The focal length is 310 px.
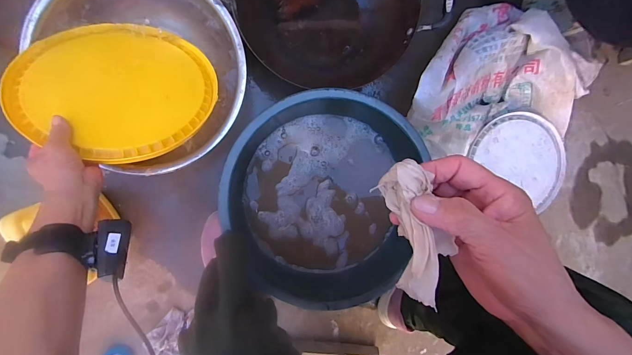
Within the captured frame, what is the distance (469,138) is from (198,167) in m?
0.591

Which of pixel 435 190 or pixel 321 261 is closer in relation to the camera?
pixel 435 190

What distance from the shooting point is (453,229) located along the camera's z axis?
21.8 centimetres

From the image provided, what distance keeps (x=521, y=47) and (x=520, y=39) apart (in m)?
0.026

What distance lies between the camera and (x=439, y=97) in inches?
24.12

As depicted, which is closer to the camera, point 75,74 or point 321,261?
point 75,74

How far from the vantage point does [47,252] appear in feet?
1.010

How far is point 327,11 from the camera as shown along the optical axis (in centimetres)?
68.3

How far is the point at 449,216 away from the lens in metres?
0.216

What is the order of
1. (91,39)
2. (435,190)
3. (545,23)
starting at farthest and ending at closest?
(545,23) > (91,39) > (435,190)

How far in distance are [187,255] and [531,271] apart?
2.070 feet

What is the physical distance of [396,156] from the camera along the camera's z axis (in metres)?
0.669

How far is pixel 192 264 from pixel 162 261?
0.222 feet

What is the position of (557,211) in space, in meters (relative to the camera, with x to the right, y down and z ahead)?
(0.613, 0.087, 0.836)

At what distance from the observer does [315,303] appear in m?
0.591

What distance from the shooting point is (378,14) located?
0.686 metres

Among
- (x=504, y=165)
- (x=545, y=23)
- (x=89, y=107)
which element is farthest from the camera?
(x=504, y=165)

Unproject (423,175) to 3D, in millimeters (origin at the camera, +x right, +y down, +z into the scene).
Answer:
(75, -2, 225)

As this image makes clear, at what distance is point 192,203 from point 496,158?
2.295ft

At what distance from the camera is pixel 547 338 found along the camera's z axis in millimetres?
221

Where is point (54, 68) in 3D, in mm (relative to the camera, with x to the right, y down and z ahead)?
(-418, -174, 481)

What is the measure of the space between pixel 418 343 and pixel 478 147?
49.6 centimetres

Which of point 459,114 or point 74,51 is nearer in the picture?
point 74,51
